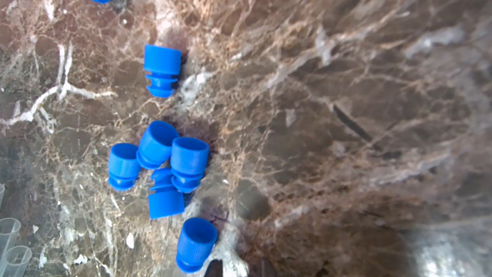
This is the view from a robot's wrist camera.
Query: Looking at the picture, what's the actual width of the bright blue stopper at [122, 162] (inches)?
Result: 0.6 inches
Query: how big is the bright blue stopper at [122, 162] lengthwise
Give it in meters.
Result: 0.023 meters
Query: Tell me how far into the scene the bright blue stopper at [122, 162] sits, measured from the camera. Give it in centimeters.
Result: 11.0 centimeters
